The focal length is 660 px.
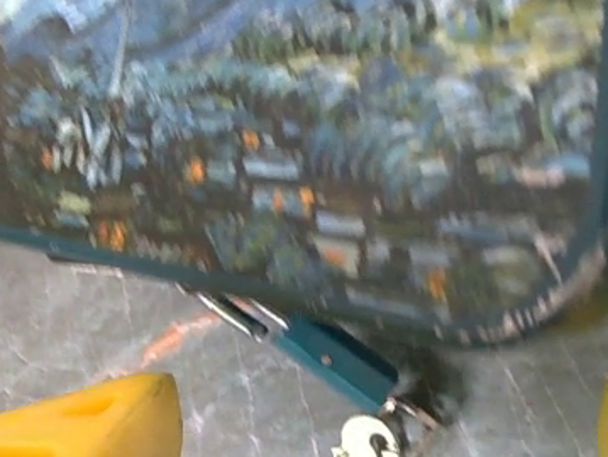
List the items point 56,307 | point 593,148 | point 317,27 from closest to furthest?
point 593,148 → point 317,27 → point 56,307

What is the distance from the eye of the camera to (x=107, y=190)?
0.100 metres

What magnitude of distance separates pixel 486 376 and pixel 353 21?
90mm

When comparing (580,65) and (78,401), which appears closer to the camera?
(580,65)

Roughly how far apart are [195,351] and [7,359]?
0.101m

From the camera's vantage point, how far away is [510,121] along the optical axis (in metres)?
0.061

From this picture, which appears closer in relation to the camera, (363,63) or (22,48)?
(363,63)

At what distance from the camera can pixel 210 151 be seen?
0.086 m

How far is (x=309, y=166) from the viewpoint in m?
0.076

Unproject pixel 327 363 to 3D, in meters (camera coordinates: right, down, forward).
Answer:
(0.005, 0.026, 0.135)

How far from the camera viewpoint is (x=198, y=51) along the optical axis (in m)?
0.090

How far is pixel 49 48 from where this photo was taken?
0.115 m

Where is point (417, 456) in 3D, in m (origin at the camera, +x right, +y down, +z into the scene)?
(0.025, 0.049, 0.146)

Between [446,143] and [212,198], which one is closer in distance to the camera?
[446,143]

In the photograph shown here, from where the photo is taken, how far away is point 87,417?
8.4 cm

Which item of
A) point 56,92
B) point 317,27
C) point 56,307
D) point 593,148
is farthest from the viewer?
point 56,307

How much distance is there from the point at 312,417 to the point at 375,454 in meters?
0.022

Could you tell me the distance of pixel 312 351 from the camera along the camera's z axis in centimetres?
13.5

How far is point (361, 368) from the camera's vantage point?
133mm

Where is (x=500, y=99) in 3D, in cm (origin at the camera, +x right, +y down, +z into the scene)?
(1.9, -1.2, 6.1)

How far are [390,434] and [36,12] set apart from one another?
10.9 centimetres
